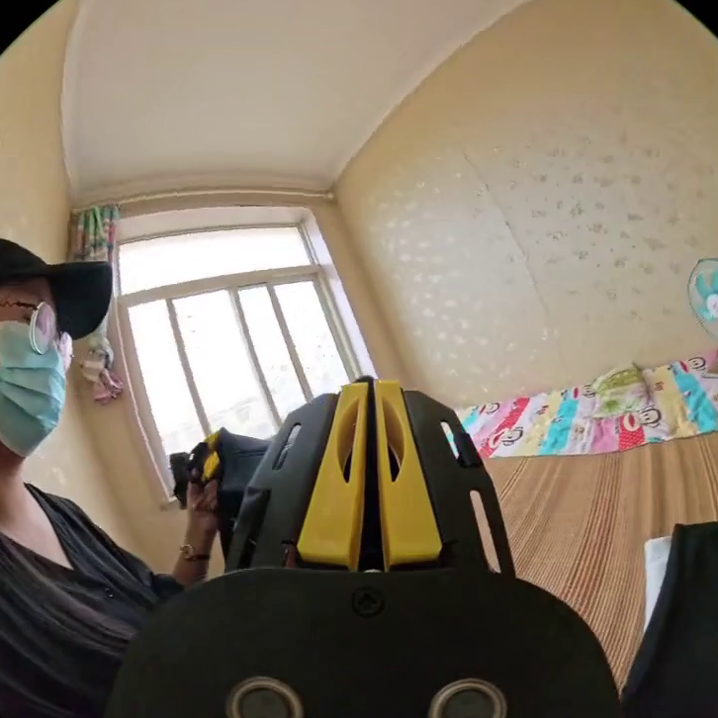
**Question:** Could you estimate how much farther the point at (234, 369) is from the camera than the point at (605, 358)?
**Answer:** 0.76 meters.

**Question:** depth check: the point at (126, 324) vs the point at (562, 177), which is farther
**Answer:** The point at (126, 324).

**Question:** Tell me how far it is between the point at (605, 358) and the point at (562, 177).
**Answer:** 1.06 meters.

**Question:** Is it more than 4 meters from the camera to the point at (126, 303)? True or false?
**Answer:** False.

